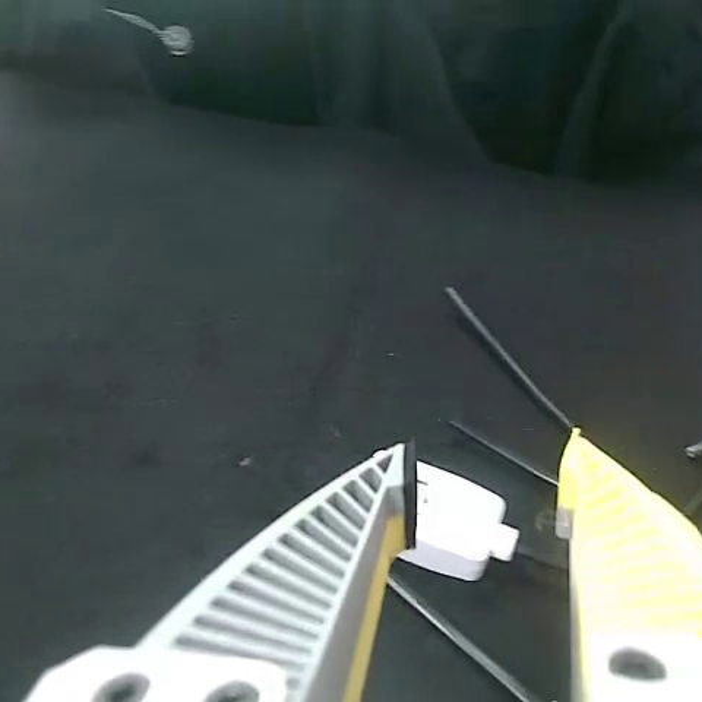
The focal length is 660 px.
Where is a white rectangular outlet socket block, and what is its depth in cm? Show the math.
Location: (459, 531)
Opposite edges: (442, 573), (474, 484)
Apparent size = sqrt((474 - 442)^2 + (573 - 484)^2) = 95 px
Physical size ≈ 3.2 cm
Distance = focal length * physical size / apparent size = 660 * 3.2 / 95 = 22.2 cm
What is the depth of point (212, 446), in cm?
25.8
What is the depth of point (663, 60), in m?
0.442
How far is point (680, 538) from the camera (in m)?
0.097
